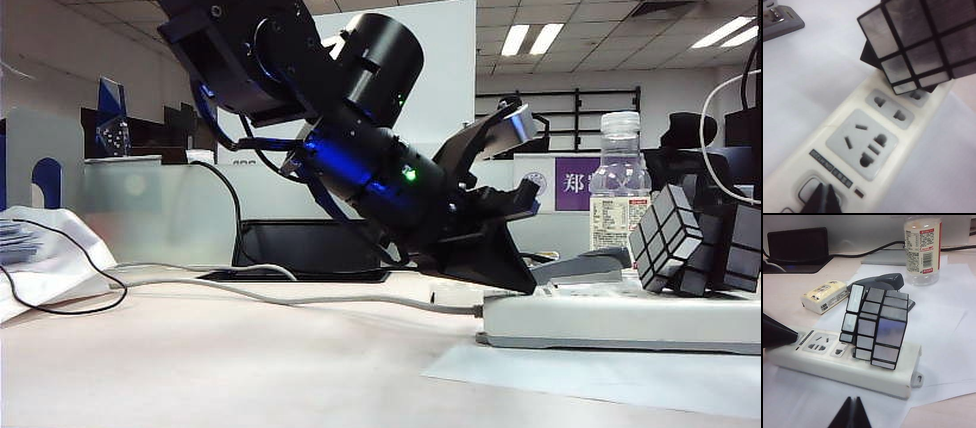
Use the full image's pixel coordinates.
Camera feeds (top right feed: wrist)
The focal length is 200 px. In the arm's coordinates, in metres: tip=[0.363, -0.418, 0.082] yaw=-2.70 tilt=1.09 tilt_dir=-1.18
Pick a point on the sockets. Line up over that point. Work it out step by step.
Sockets: pixel (863, 144)
Spot straight below the gripper: (823, 203)
Offset right in the image ≈ 0.021 m
Offset up in the image ≈ 0.029 m
Image right, in the arm's axes = (cos(yaw), sin(yaw)) = (cos(-2.70), sin(-2.70)) = (-0.904, -0.427)
Image up, in the arm's axes = (-sin(yaw), cos(yaw)) = (0.427, -0.904)
Move = offset right × image right + offset up × image up = 0.021 × (-0.904, -0.427) + 0.029 × (0.427, -0.904) = (-0.007, -0.035) m
Target = tip + move = (0.363, -0.418) + (-0.007, -0.035) = (0.356, -0.453) m
Distance to move = √((-0.007)² + (-0.035)²) = 0.036 m
Lined up already (within 0.02 m)? 0.036 ≥ 0.02, so no
